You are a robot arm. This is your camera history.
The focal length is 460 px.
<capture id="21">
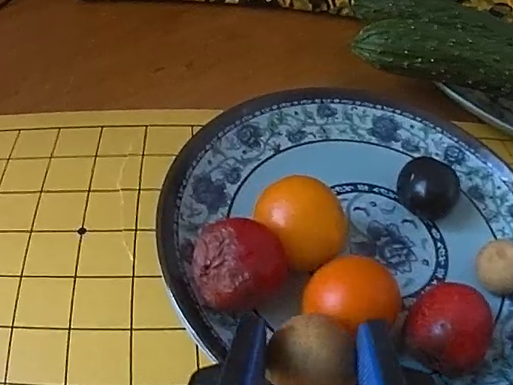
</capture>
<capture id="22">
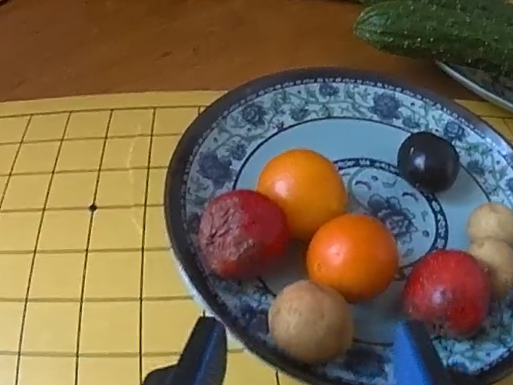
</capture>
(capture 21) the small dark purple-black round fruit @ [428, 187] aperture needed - 2.9 cm
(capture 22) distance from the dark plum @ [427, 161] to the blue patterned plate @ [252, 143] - 8.0 cm
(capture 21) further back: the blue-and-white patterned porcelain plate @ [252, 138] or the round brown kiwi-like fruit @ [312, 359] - The blue-and-white patterned porcelain plate
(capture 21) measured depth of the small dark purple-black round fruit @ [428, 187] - 19.3 cm
